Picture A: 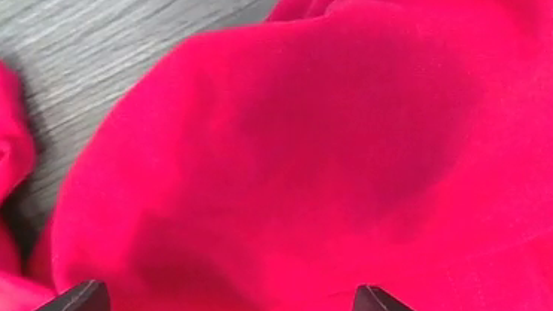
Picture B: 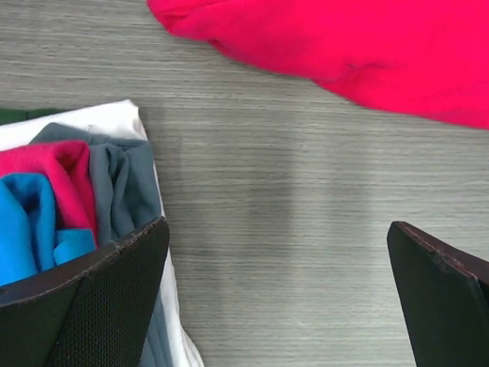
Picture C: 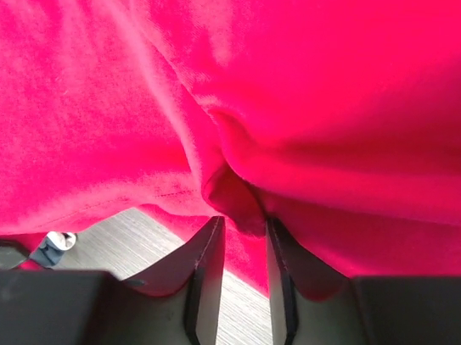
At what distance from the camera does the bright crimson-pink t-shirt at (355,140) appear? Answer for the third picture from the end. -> 15.9 centimeters
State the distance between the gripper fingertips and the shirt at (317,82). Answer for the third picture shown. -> 7.1 centimeters
